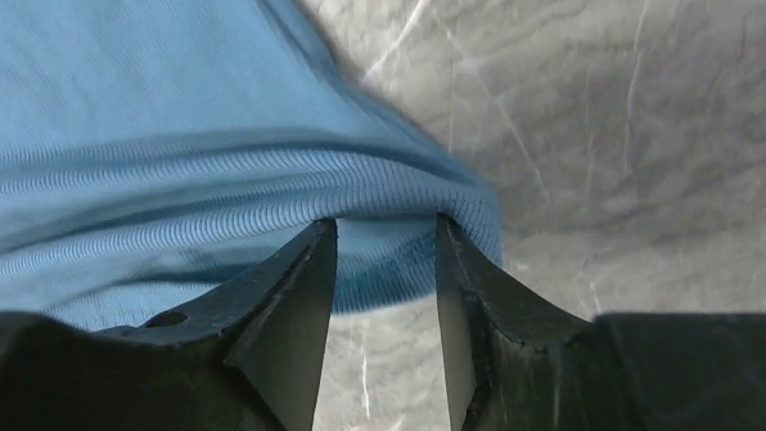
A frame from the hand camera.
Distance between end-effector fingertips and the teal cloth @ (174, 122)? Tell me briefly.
roughly 7.6 cm

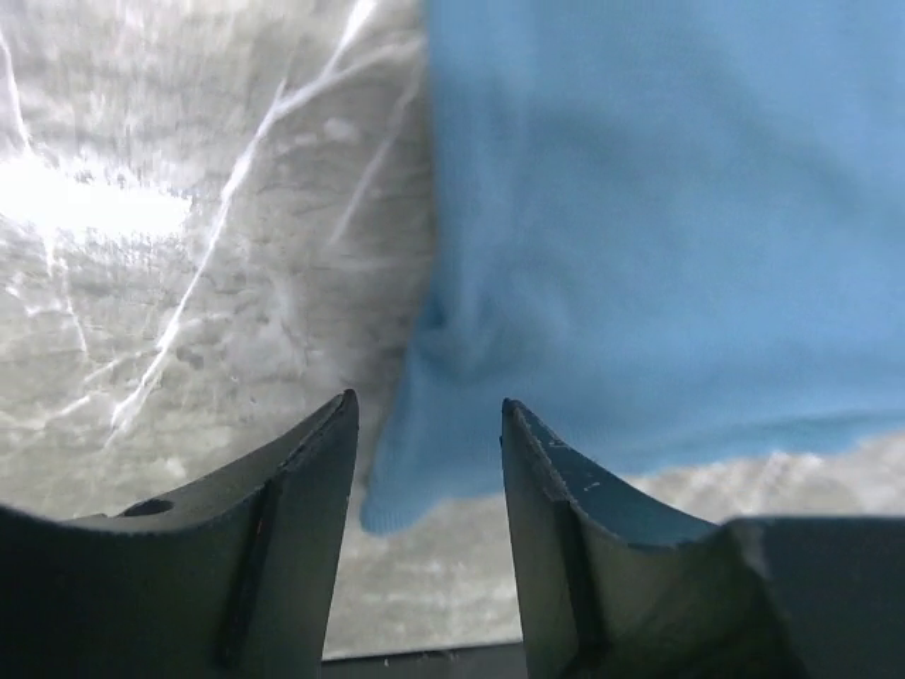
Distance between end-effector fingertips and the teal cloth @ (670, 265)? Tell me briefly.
roughly 10.5 cm

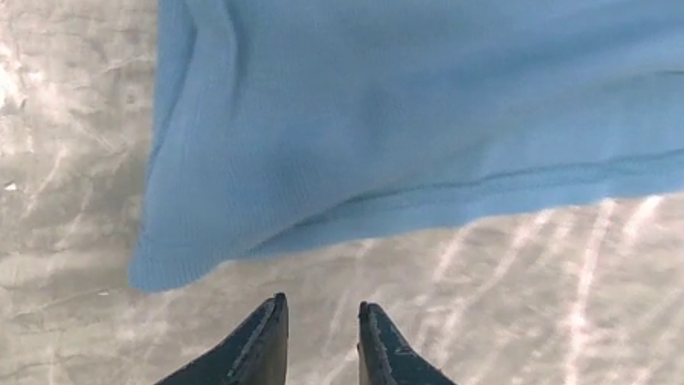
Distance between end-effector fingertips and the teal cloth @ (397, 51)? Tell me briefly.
roughly 9.5 cm

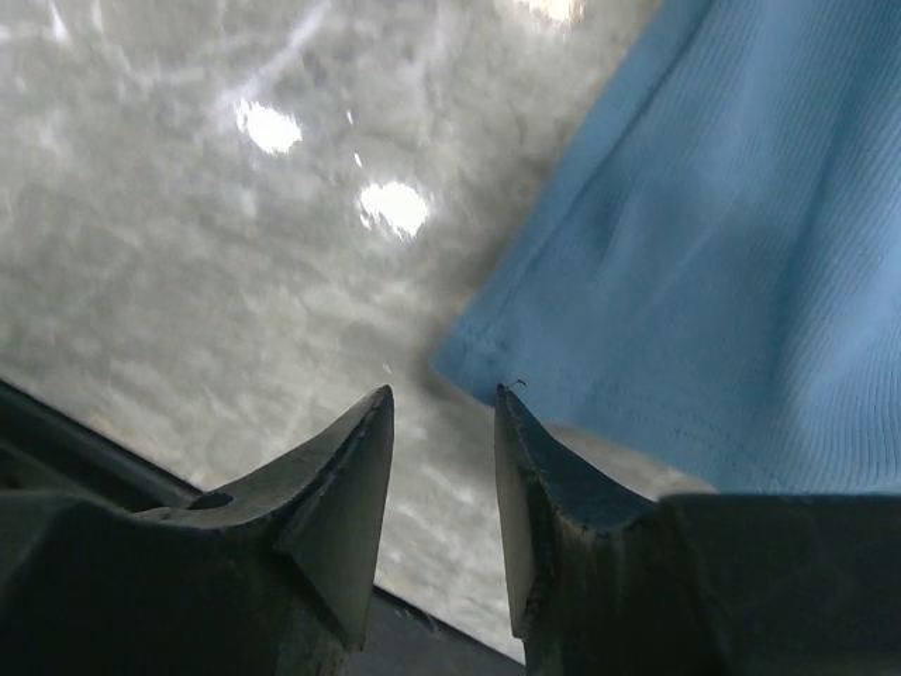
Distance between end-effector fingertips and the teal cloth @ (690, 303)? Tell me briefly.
roughly 7.2 cm

